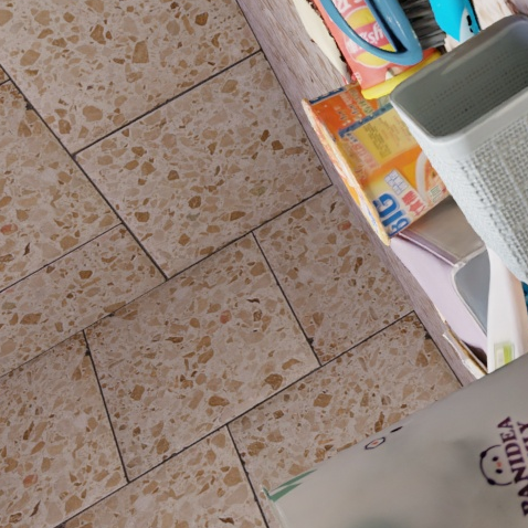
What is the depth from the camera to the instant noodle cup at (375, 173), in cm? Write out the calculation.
Edges: (333, 91), (417, 220)
Actual span across the view: about 13.6 cm
Span in the image = sqrt((417 - 333)^2 + (220 - 91)^2) = 154 px
Focal length: about 1010 px
Distance = focal length * actual span / span in the image = 1010 * 13.6 / 154 = 89.2 cm
